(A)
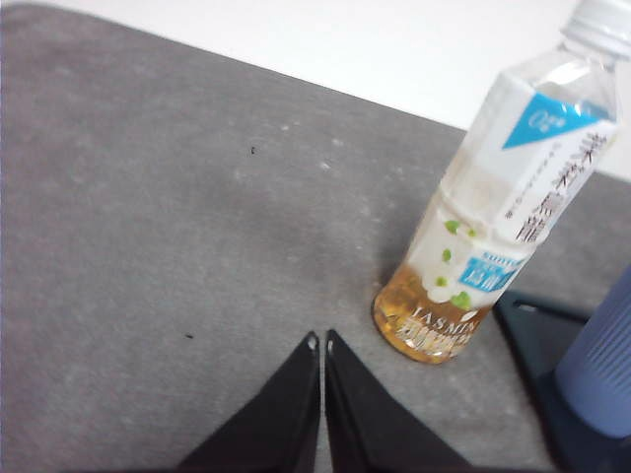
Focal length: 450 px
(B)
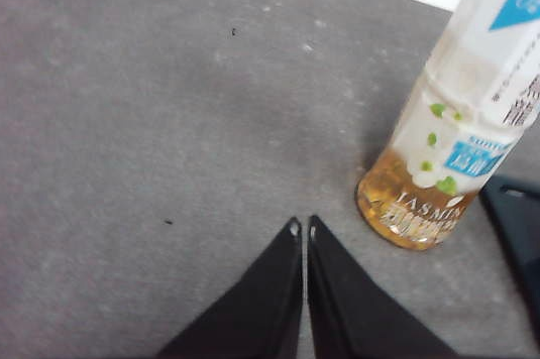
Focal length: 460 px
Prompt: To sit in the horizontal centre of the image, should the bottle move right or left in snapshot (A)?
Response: left

